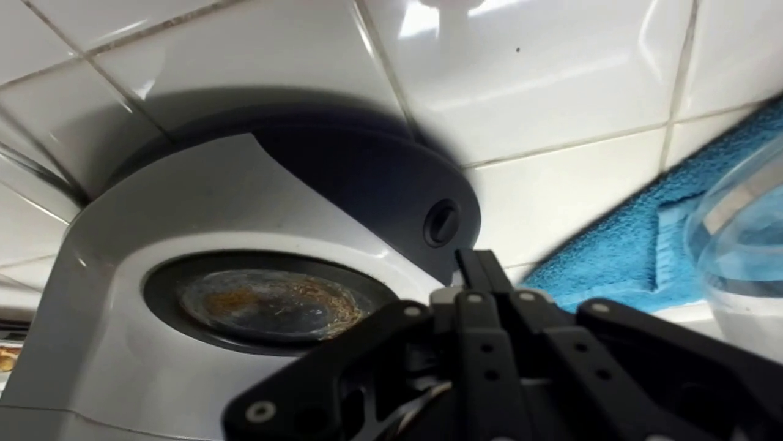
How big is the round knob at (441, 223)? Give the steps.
True span ≈ 2.4 cm
Edges: (435, 247), (448, 199)
Span in the image = √((448 - 435)² + (247 - 199)²) = 50 px
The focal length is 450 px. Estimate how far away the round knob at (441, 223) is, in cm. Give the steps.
Depth = focal length · true span / span in the image = 450 · 2.4 / 50 = 21.6 cm
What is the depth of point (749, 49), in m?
0.170
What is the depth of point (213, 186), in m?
0.190
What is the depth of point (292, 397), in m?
0.089
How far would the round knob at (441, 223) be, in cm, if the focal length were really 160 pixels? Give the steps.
Depth = focal length · true span / span in the image = 160 · 2.4 / 50 = 7.7 cm
